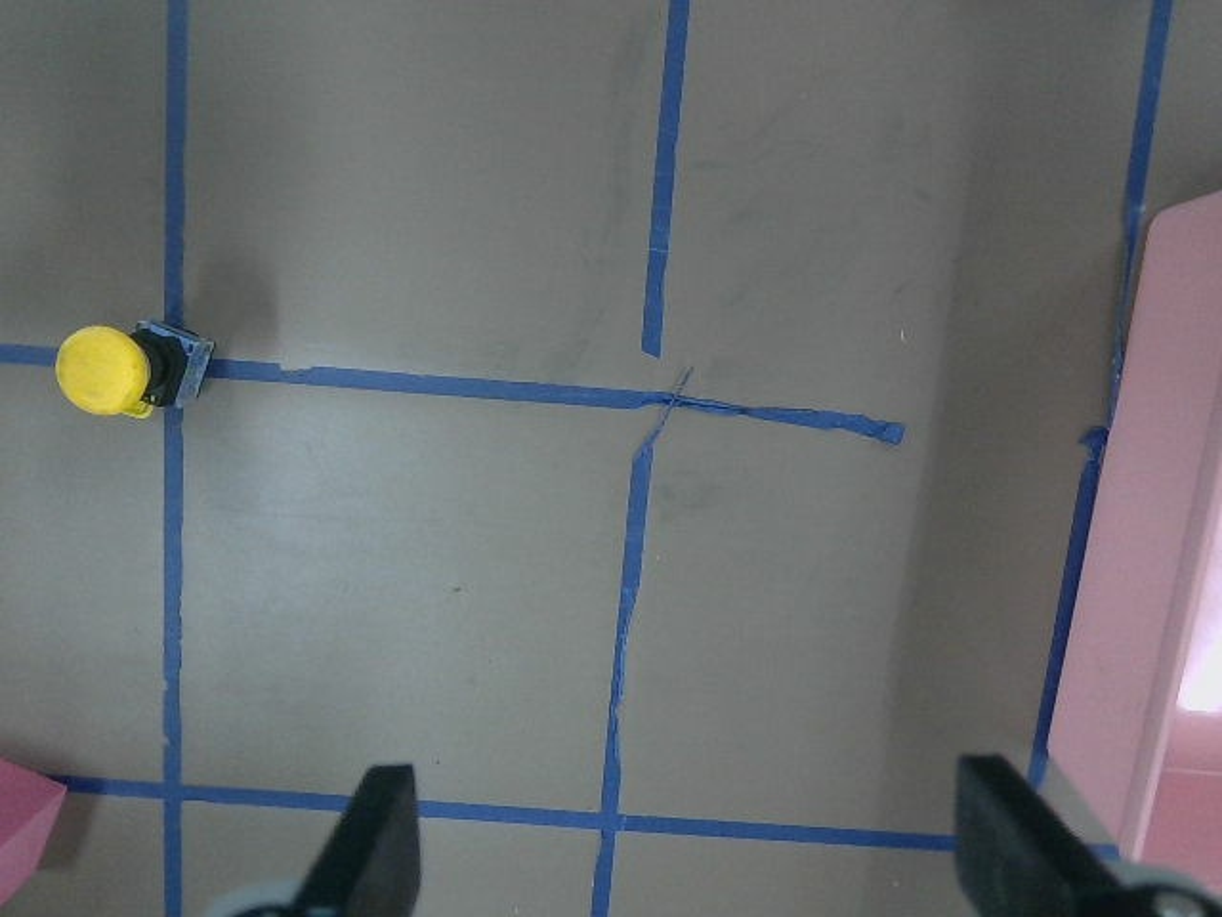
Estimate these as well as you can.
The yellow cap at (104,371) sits 375 mm from the camera.
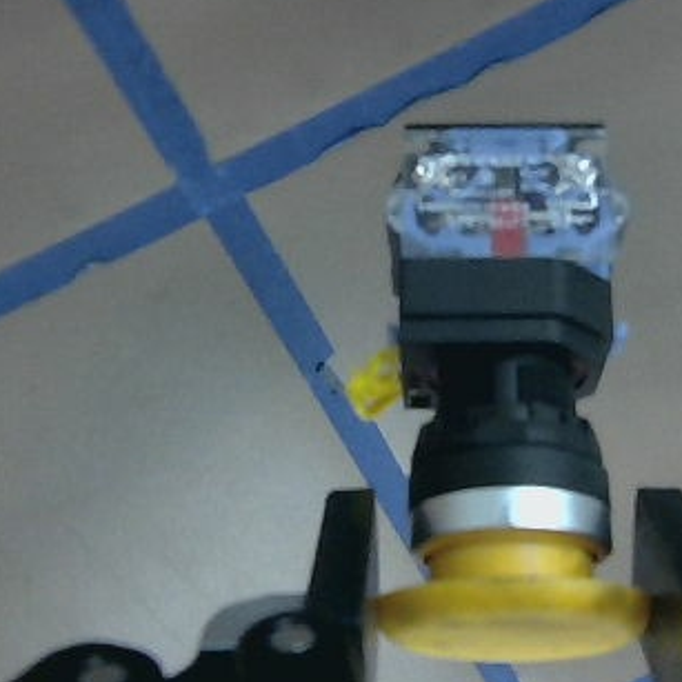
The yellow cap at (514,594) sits 133 mm from the camera.
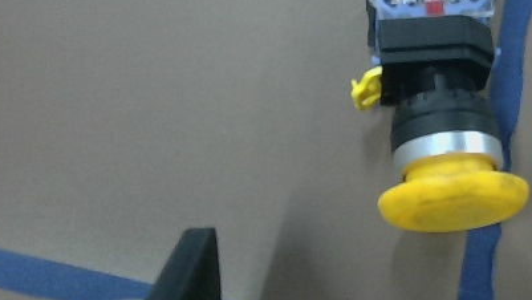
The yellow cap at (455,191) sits 148 mm from the camera.
